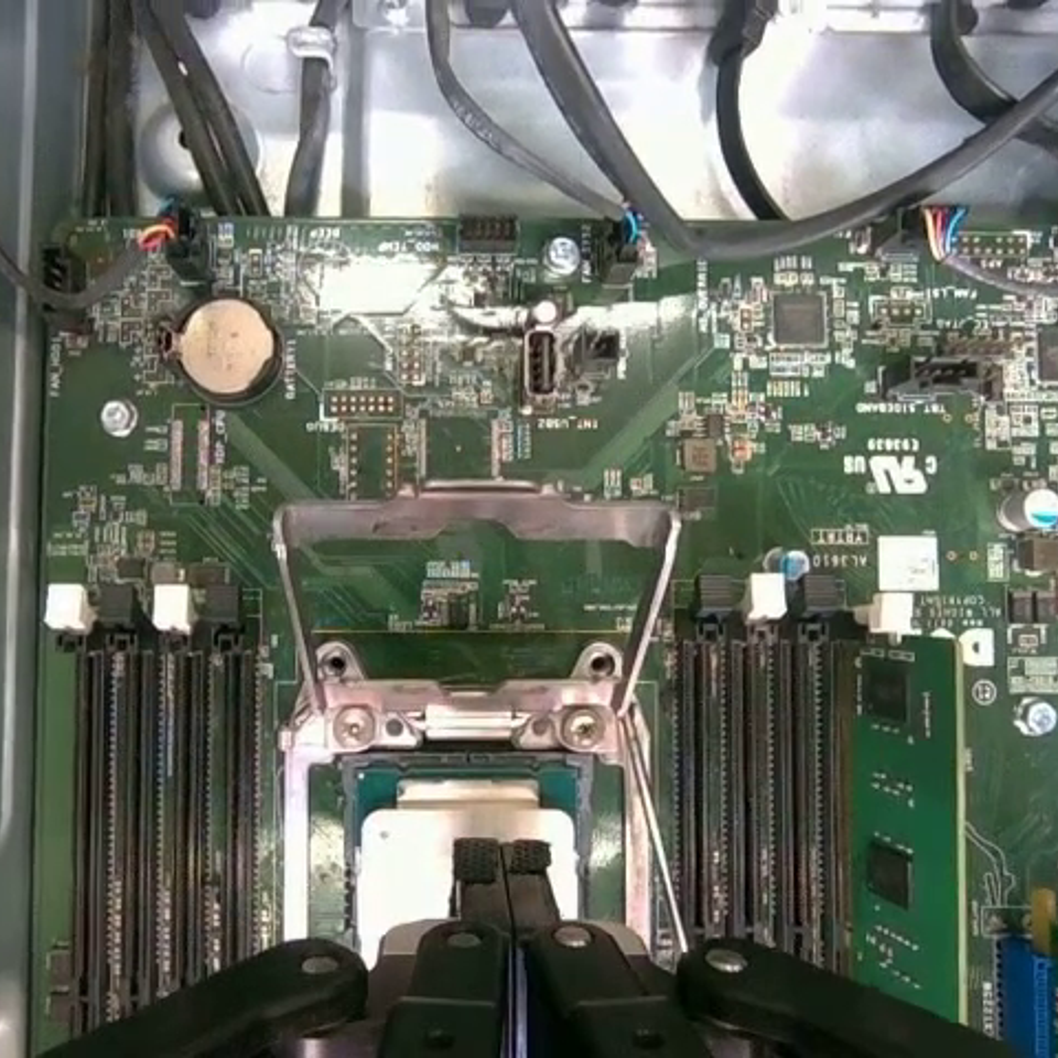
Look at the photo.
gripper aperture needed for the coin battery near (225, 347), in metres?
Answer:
0.024 metres
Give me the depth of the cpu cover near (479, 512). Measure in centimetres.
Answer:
18.4 centimetres
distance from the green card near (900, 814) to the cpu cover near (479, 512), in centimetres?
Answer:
9.9 centimetres
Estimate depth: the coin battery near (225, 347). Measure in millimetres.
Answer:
181 millimetres
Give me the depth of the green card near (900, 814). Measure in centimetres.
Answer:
16.2 centimetres
